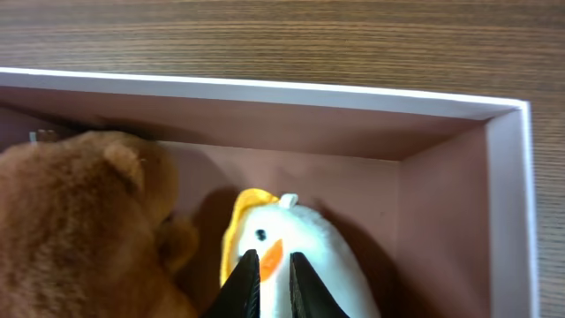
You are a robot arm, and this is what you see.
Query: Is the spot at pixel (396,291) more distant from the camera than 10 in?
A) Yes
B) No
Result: B) No
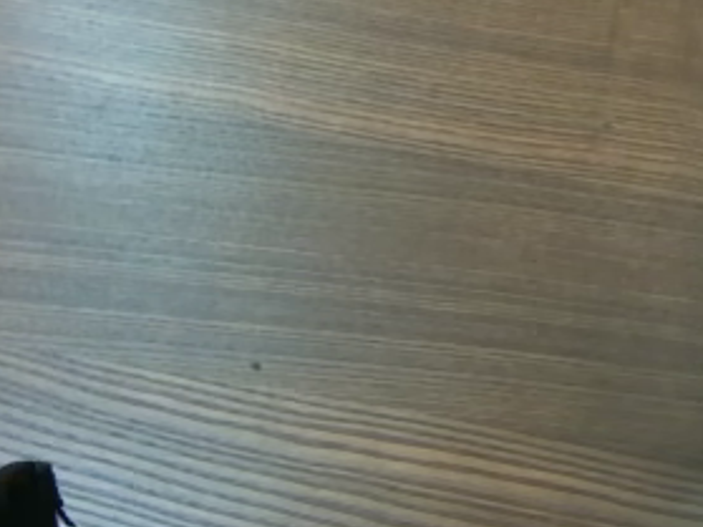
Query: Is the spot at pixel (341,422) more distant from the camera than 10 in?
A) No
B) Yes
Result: B) Yes
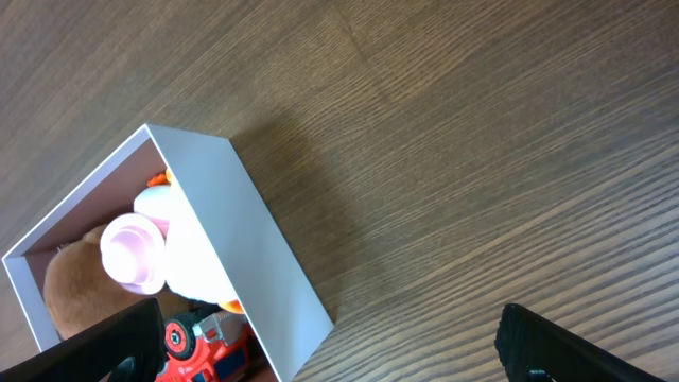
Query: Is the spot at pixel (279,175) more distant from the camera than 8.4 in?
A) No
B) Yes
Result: B) Yes
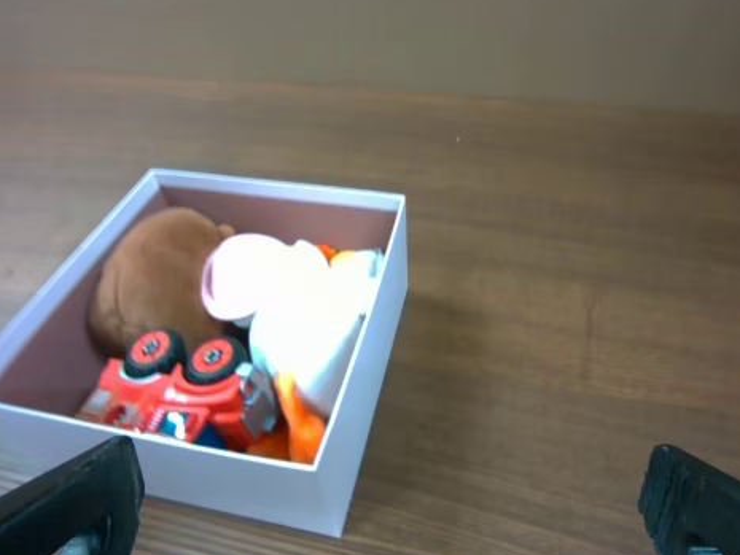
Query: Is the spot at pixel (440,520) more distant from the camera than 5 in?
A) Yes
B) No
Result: A) Yes
